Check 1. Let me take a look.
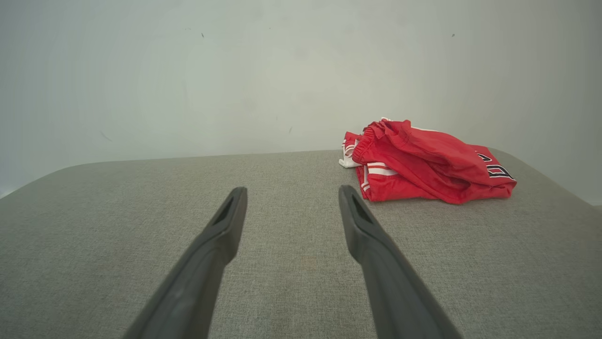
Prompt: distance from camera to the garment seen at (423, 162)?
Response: ~26.8 centimetres

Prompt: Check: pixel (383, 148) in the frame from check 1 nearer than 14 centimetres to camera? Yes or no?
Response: no

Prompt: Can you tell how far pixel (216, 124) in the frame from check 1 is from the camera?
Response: ~59.6 centimetres

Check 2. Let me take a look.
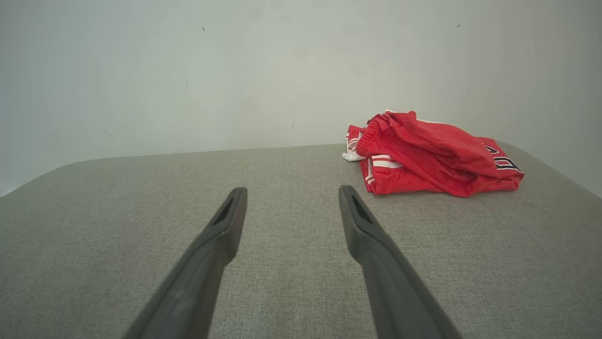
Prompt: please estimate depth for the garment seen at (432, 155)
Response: ~26.3 centimetres

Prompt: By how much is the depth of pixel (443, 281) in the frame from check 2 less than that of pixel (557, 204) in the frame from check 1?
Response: 8.5 centimetres

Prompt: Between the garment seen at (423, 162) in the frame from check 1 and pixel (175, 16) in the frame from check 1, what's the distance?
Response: ~57.6 centimetres

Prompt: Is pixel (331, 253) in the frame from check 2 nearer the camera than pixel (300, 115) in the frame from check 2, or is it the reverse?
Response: pixel (331, 253) in the frame from check 2

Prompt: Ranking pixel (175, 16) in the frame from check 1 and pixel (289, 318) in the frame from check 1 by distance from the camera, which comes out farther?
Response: pixel (175, 16) in the frame from check 1

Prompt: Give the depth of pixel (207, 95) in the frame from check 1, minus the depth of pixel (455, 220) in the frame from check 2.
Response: 32.6 centimetres

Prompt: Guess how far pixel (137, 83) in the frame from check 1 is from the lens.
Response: ~56.7 centimetres

